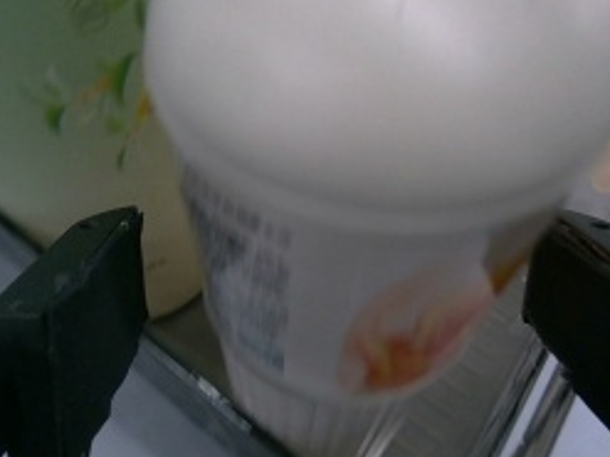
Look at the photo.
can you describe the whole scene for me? a white container with a smooth rounded top and a blurry label fills most of the view, with a dark gripper finger on each side. behind it on the left is a pale green and cream item decorated with leaves and yellow-orange bits. they seem to be over a grey surface with a shiny edge.
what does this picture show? a blurry close-up of a white container with a printed label, sitting between two black gripper fingers.
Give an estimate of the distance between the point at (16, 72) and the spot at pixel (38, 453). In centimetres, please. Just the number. 8.0
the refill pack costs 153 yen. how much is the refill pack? it costs 153 yen.
